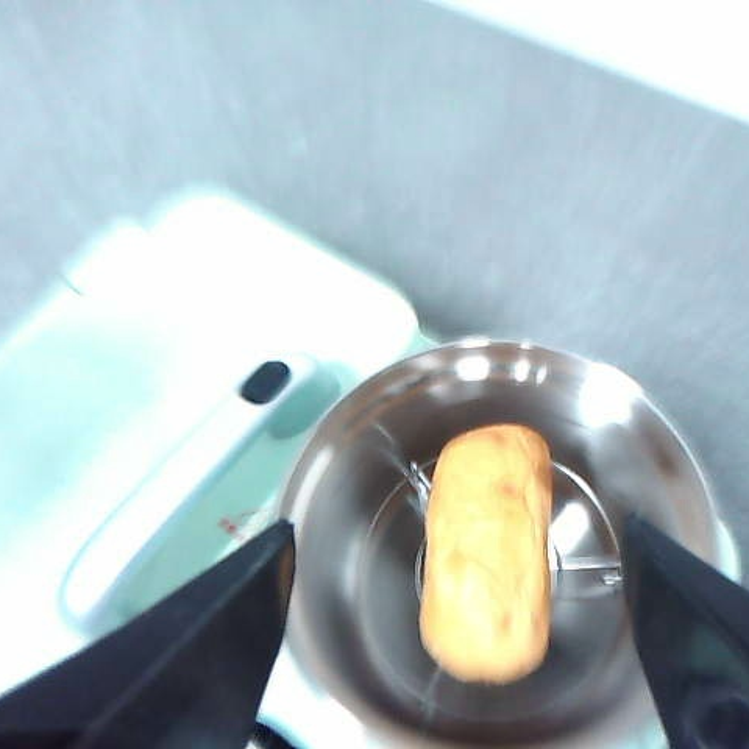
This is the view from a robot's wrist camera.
What is the Euclidean distance from the gripper fingertips to the orange-brown potato @ x=487, y=550 (centimeters)? A rough figure will do. Tell me briefly.
The Euclidean distance from the gripper fingertips to the orange-brown potato @ x=487, y=550 is 12 centimeters.
